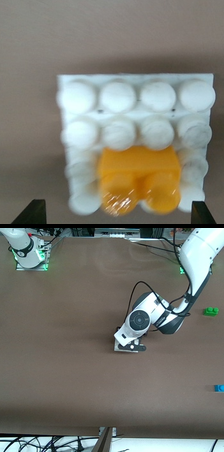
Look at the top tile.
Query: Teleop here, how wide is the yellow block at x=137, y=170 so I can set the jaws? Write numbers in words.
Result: Sixty-two millimetres.
